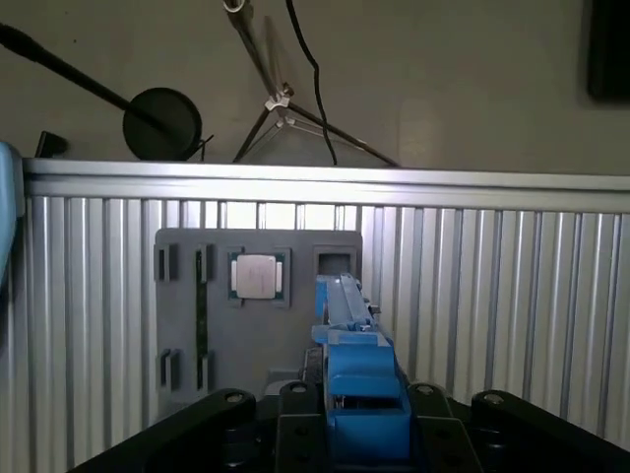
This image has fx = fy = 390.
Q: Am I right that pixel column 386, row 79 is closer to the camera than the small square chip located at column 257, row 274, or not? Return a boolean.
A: False
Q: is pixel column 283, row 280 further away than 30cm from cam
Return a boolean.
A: True
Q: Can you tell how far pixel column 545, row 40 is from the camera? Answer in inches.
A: 46.2in.
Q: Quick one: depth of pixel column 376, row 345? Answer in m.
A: 0.110m.
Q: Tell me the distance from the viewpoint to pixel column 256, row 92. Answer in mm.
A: 1188mm.
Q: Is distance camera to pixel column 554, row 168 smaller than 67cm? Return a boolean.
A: False
